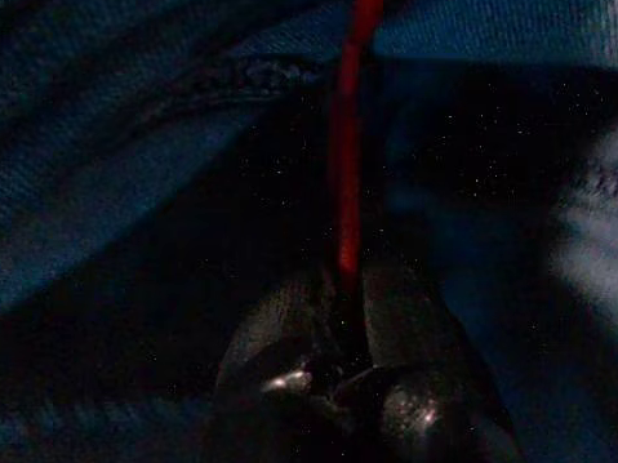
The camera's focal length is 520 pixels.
[request] Looking at this photo, what's the depth of the surface at (318, 320) in centimeters? Roughly is fine. Leave out the unit.
[reply] 7
[request] I need the actual distance from the surface at (240, 381) to the surface at (430, 406), not the on-screen one. (in centimeters) Roughly is fine. Leave out the unit.
[reply] 2
[request] I want to know how far the surface at (430, 406) is from the camera. (in centimeters) Roughly is fine. Leave out the unit.
[reply] 6
[request] How far is the surface at (306, 330) from me, looking through this camera in centimeters? Roughly is fine. Leave out the unit.
[reply] 7
